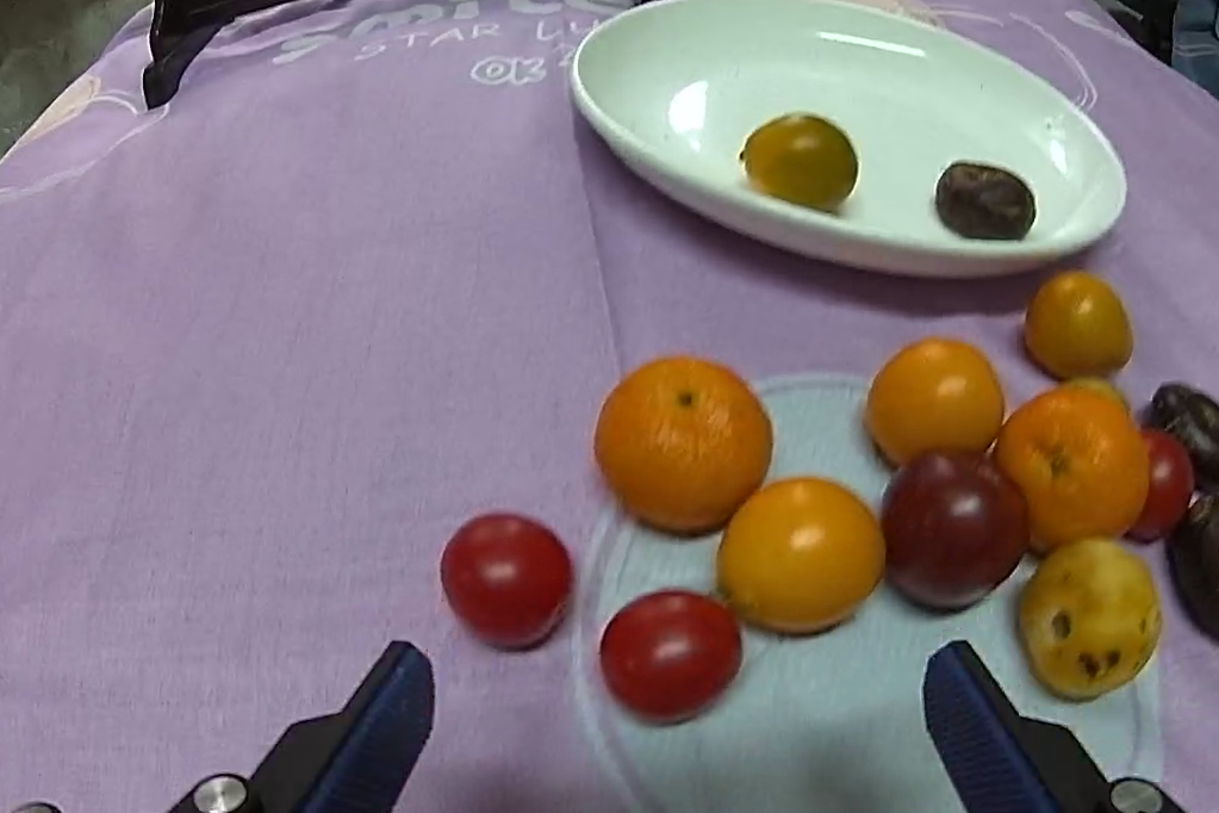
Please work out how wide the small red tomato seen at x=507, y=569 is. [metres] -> That'd be about 0.031 metres.
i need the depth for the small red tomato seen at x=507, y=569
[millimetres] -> Looks like 154 millimetres.
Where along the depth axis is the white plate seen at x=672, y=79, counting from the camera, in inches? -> It's roughly 13.0 inches from the lens.
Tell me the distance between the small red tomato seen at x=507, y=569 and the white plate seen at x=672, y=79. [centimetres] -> roughly 27.5 centimetres
